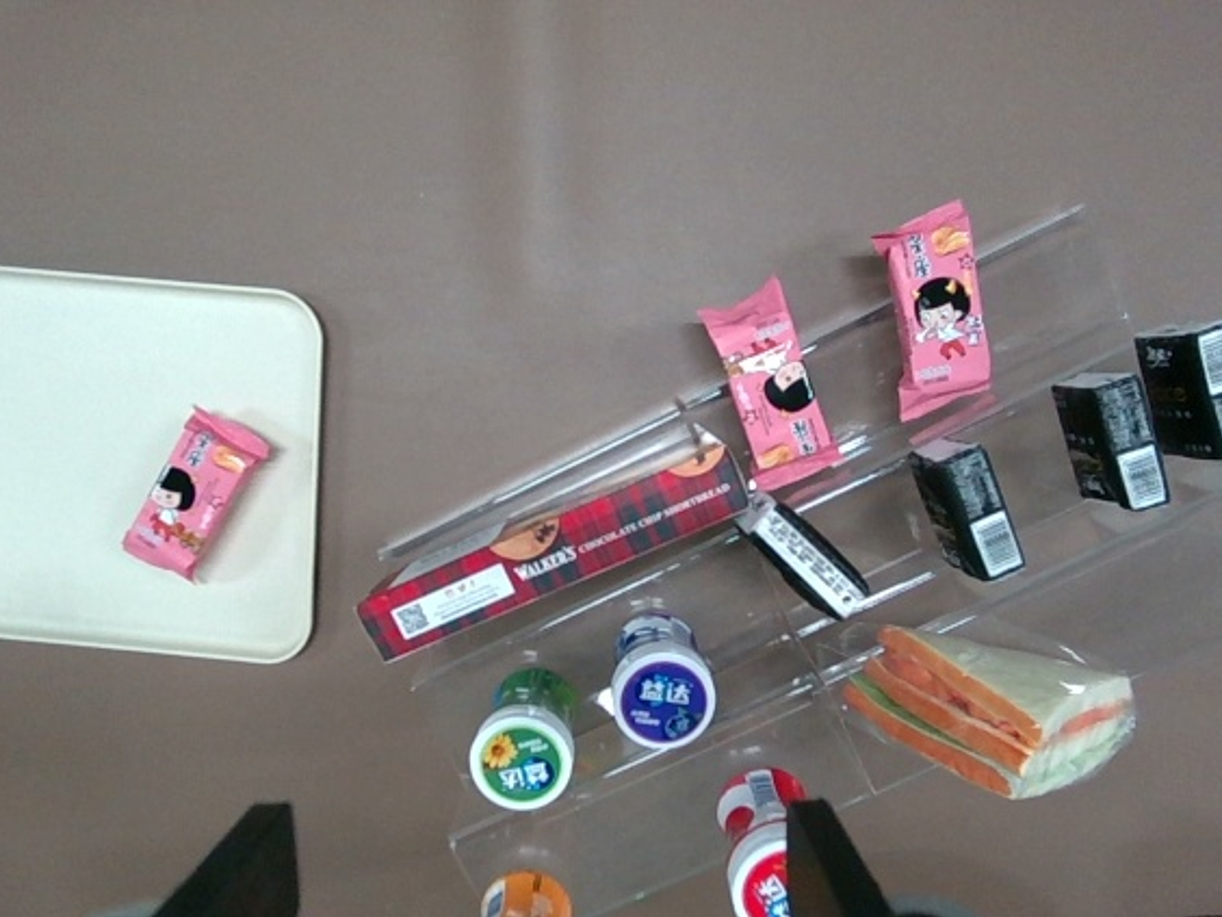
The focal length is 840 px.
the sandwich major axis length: 14 cm.
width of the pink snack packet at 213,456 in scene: 5 cm.
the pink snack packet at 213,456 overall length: 11 cm.
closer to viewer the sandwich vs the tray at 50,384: The sandwich.
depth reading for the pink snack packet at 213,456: 56 cm.
